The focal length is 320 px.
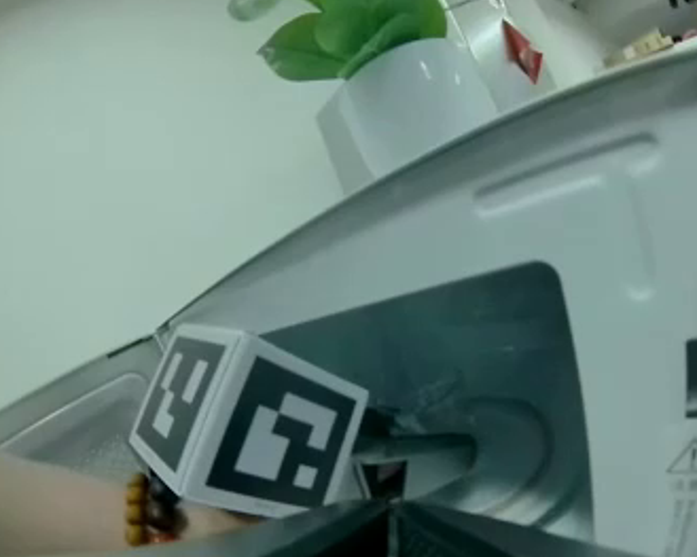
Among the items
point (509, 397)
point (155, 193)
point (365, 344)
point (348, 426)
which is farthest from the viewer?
point (155, 193)

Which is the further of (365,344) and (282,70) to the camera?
(365,344)

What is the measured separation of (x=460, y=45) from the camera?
165 millimetres

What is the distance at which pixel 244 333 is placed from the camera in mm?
130

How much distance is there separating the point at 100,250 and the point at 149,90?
495mm

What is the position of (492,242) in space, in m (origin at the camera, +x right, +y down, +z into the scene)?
(0.033, -0.009, 0.070)

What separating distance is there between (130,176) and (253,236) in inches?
15.29

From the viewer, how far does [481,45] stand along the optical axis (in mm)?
563

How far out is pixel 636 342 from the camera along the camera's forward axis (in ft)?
0.171

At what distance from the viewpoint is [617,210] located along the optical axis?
51 mm

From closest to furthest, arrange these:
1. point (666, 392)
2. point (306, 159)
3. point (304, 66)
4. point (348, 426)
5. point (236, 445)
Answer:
point (666, 392) → point (236, 445) → point (348, 426) → point (304, 66) → point (306, 159)

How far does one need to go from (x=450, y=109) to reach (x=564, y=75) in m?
1.999

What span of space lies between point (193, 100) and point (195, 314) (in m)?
0.985

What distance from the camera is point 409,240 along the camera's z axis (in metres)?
0.085

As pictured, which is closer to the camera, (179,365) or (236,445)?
(236,445)

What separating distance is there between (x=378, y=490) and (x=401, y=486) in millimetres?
17

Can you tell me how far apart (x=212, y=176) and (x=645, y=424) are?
40.49 inches

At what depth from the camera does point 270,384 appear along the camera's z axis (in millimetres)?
130

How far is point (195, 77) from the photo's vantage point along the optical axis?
920 millimetres

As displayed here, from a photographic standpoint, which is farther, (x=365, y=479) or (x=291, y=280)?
(x=365, y=479)

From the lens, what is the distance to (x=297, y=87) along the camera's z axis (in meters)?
1.032

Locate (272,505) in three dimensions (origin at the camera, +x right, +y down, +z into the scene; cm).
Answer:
(-3.6, 9.6, 11.7)

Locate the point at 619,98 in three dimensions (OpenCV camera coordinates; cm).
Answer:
(4.8, -3.7, 4.5)
